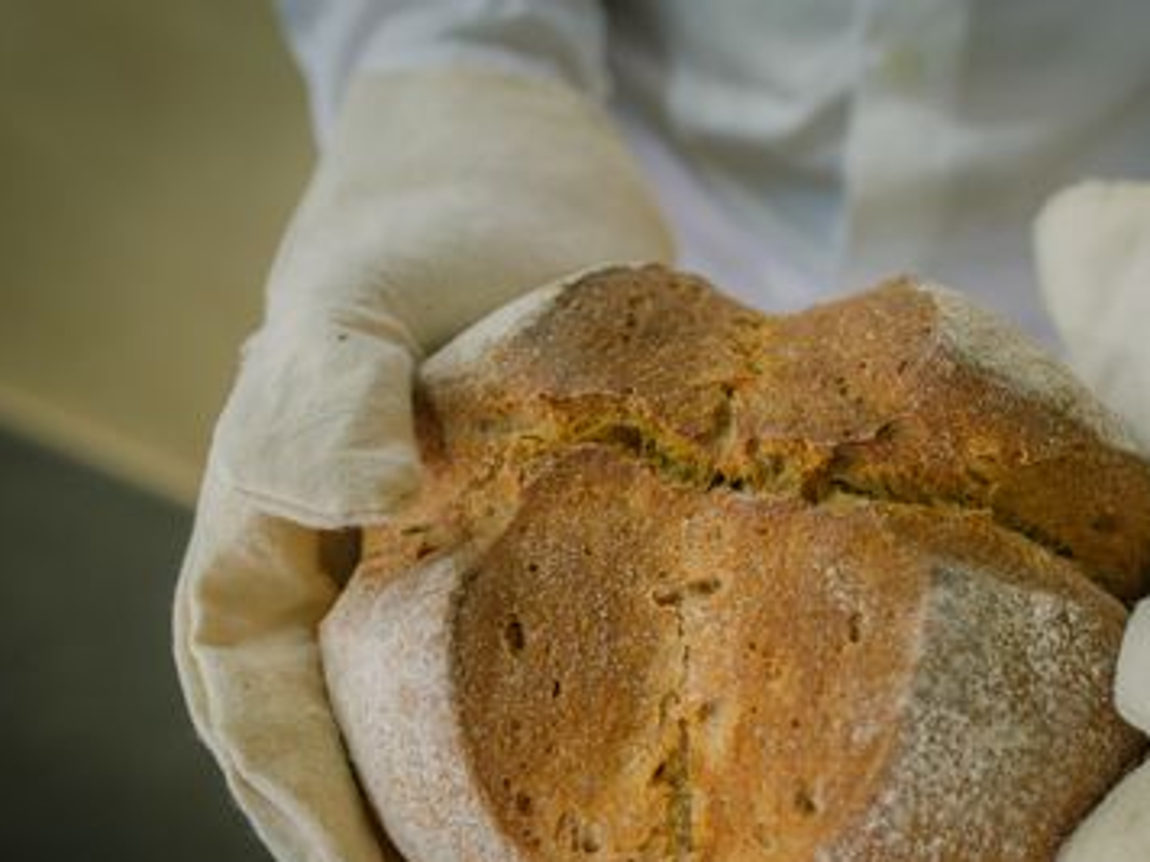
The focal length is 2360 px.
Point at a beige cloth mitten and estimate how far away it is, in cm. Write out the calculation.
Position in the image: (350, 443)
Endpoints: (266, 844), (473, 69)
Size in the image = √((473 - 266)² + (844 - 69)²) = 802 px
Physical size ≈ 23.3 cm
Distance from the camera = focal length · physical size / size in the image = 2360 · 23.3 / 802 = 68.6 cm
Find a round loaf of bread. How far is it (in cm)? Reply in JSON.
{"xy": [751, 624], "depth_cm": 63.9}
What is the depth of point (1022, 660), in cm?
63.1
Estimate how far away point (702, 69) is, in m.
0.847
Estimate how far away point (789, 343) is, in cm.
68.7
